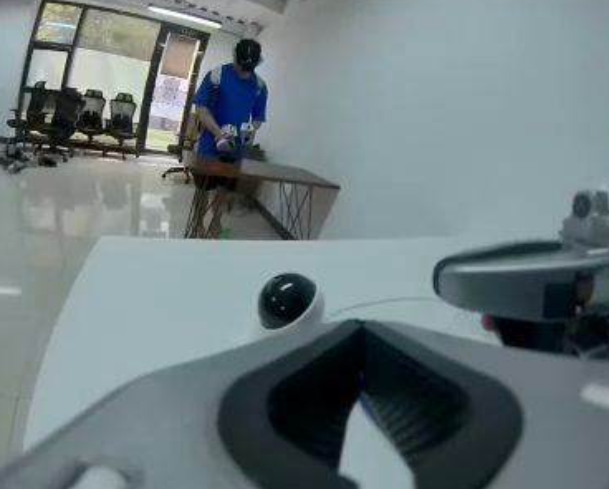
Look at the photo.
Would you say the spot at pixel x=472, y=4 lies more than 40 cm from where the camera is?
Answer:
yes
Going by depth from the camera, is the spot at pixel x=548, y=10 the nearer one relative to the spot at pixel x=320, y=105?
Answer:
yes
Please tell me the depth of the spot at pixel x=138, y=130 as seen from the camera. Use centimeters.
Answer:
393
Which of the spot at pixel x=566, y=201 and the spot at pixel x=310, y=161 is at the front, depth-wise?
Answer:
spot at pixel x=566, y=201
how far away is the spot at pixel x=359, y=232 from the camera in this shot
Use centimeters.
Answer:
152
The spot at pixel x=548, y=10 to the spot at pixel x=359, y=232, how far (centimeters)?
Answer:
152
